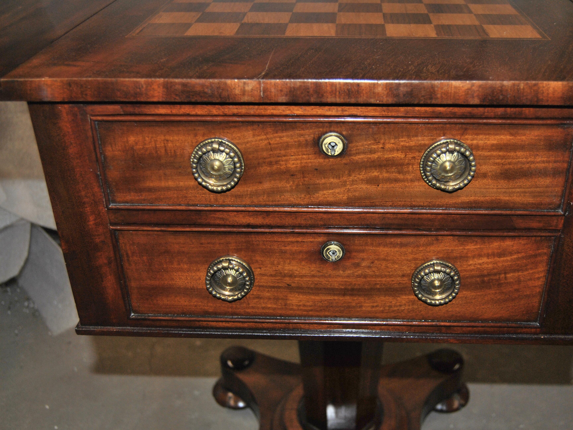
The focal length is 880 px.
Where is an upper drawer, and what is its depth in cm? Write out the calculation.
Position in the image: (346, 174)
Opposite edges: (103, 162), (569, 162)
Apparent size = 569 - 103 = 466 px
True size ~ 40.2 cm
Distance = focal length * true size / apparent size = 880 * 40.2 / 466 = 75.9 cm
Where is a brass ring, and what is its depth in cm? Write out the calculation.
Position in the image: (448, 165)
Opposite edges: (419, 169), (474, 161)
Apparent size = sqrt((474 - 419)**2 + (169 - 161)**2) = 56 px
True size ~ 4.8 cm
Distance = focal length * true size / apparent size = 880 * 4.8 / 56 = 75.4 cm
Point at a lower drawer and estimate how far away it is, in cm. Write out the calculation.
Position in the image: (340, 281)
Opposite edges: (125, 275), (546, 278)
Apparent size = sqrt((546 - 125)**2 + (278 - 275)**2) = 421 px
True size ~ 38.8 cm
Distance = focal length * true size / apparent size = 880 * 38.8 / 421 = 81.1 cm
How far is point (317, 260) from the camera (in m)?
0.810
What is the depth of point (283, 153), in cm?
75.9
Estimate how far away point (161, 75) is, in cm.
72.5
